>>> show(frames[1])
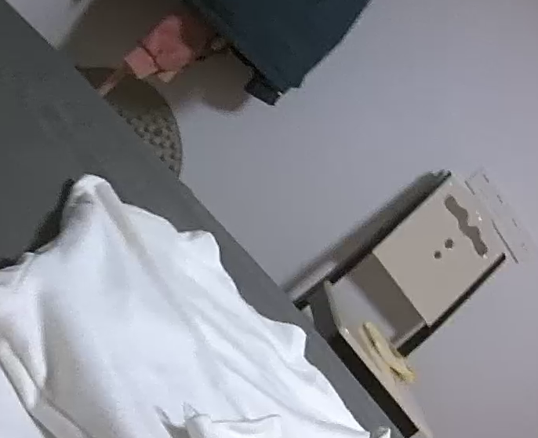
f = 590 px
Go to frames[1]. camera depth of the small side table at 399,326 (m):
1.83
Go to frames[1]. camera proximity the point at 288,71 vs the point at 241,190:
point at 288,71
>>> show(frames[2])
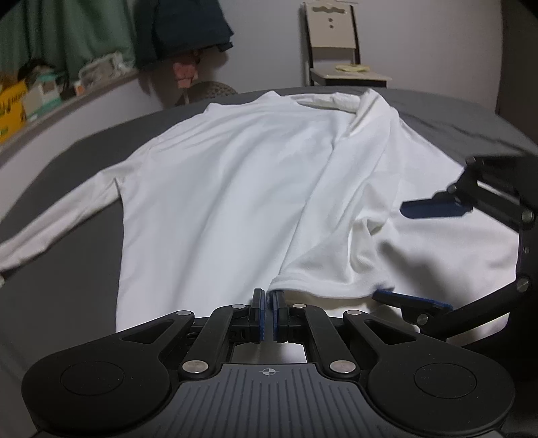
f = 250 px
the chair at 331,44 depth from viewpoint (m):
1.34
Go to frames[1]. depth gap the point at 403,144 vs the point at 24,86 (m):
1.36
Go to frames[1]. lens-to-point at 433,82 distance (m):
1.74
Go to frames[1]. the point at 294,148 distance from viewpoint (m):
1.78
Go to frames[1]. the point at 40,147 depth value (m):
0.37
